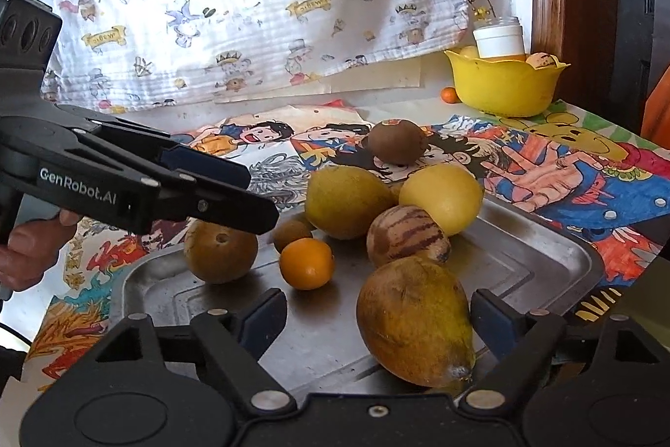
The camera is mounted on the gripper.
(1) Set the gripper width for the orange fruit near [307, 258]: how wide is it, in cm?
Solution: It's about 3.4 centimetres across.
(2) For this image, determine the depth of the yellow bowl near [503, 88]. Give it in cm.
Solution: Looks like 52.1 centimetres.
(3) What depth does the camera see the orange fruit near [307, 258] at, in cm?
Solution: 22.2 centimetres from the camera.
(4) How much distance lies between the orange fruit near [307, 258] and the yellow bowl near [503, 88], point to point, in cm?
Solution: I get 43.7 centimetres.
